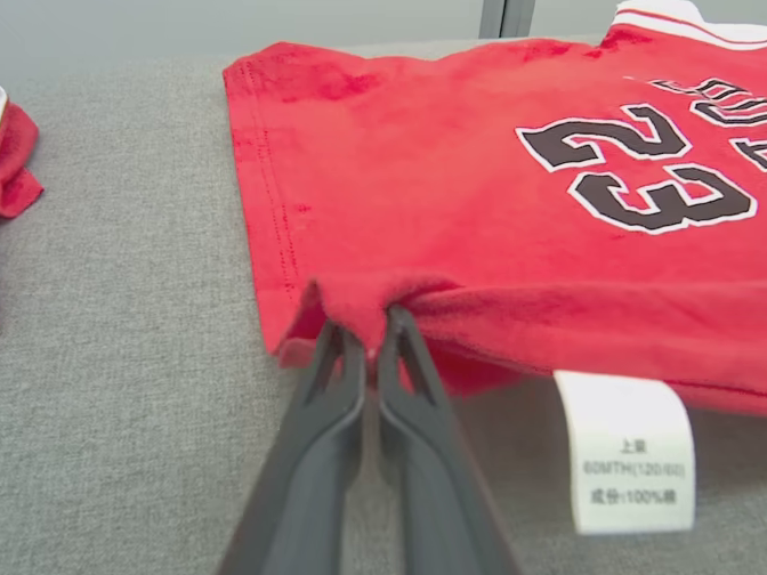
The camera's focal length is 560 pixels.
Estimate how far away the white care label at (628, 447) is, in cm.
10.8
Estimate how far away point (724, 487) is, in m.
0.164
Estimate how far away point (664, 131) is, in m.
0.280
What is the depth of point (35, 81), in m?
0.377
